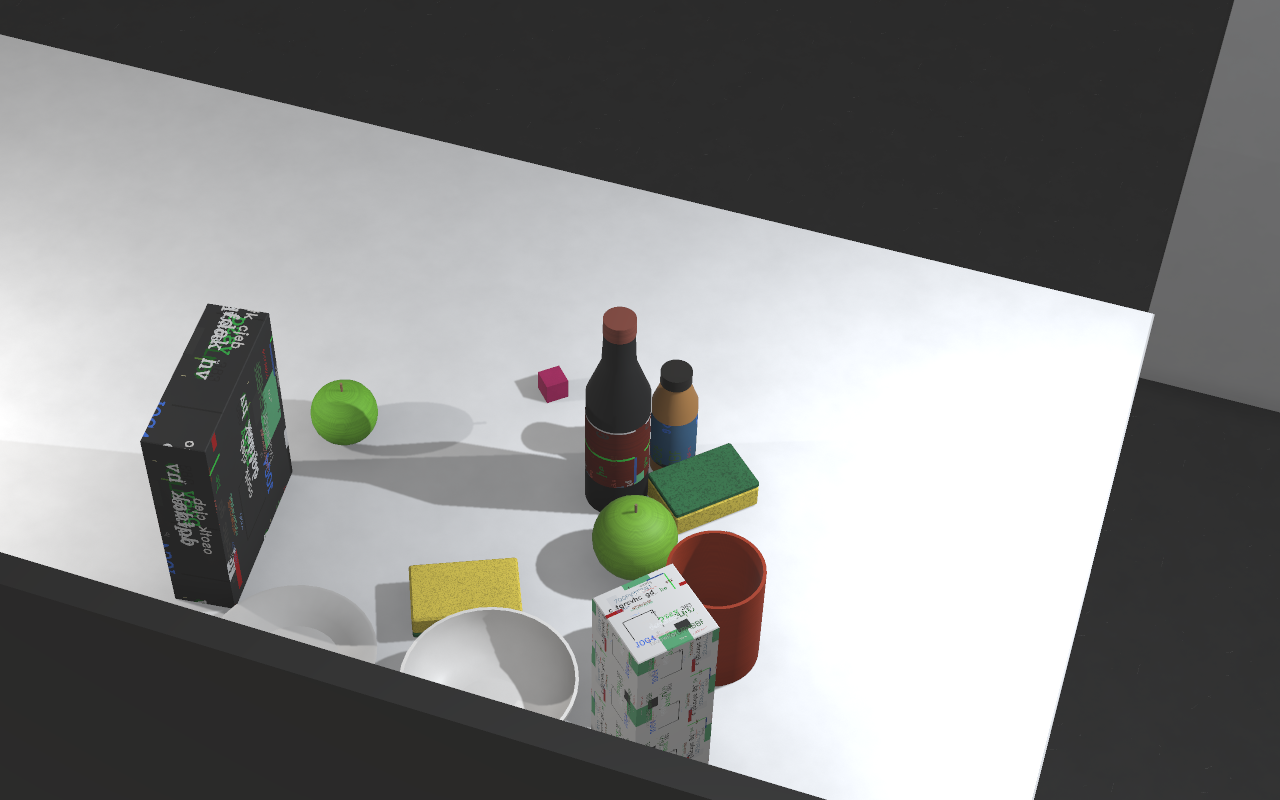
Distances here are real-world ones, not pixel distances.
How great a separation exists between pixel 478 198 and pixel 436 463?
1.264 feet

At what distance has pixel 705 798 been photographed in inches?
42.80

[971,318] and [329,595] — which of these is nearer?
[329,595]

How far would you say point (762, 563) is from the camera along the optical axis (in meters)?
1.809

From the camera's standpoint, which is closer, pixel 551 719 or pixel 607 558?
pixel 551 719

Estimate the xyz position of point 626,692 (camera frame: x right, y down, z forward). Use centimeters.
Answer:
(-1.1, 23.0, 166.2)

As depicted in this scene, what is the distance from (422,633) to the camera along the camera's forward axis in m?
1.831

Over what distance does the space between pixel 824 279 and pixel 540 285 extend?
0.298 metres

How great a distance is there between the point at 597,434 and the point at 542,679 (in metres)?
0.229

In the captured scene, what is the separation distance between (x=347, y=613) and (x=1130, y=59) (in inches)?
102.36

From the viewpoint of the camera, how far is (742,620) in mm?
1795

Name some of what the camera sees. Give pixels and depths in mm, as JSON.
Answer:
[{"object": "box", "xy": [654, 665], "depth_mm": 1625}, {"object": "sponge", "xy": [704, 487], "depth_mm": 1972}]

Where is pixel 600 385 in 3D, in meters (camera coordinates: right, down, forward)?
(-0.035, -0.013, 1.880)

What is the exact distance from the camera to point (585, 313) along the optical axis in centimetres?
217.2

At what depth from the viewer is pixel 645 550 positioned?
74.23 inches

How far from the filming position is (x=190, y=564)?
6.118 feet

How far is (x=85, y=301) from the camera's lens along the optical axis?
2168 millimetres

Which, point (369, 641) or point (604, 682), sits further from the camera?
point (369, 641)
